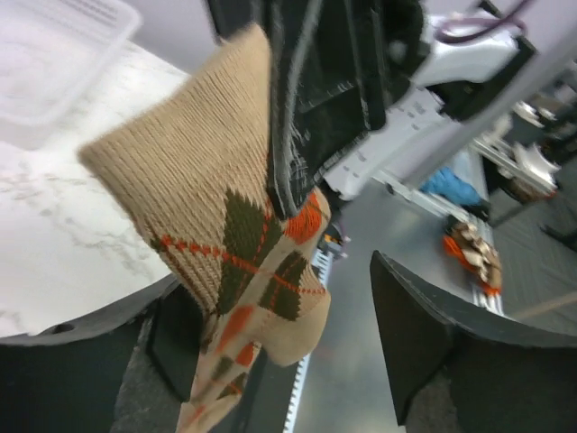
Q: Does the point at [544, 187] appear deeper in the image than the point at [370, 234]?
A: Yes.
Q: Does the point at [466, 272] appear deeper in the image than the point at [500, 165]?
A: No.
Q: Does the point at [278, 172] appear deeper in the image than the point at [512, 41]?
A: No.
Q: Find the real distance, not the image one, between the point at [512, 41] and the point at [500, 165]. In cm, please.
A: 101.5
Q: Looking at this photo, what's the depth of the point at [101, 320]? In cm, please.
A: 8.1
